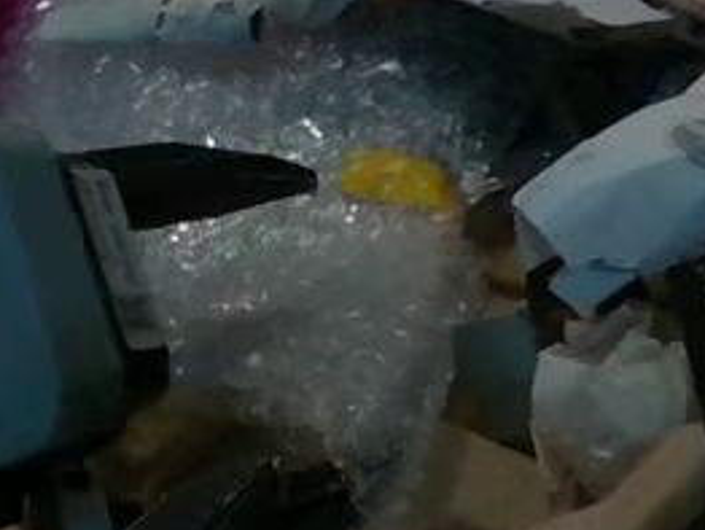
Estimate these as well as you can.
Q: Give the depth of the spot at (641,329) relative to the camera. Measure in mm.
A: Roughly 211 millimeters.
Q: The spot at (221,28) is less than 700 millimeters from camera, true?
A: Yes.
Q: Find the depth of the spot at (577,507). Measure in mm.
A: Roughly 202 millimeters.
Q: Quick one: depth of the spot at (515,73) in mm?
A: Roughly 323 millimeters.
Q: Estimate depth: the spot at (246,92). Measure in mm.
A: Roughly 329 millimeters.
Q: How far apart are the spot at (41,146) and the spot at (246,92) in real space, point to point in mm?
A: Roughly 153 millimeters.
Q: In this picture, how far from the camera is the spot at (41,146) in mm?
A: Roughly 181 millimeters.
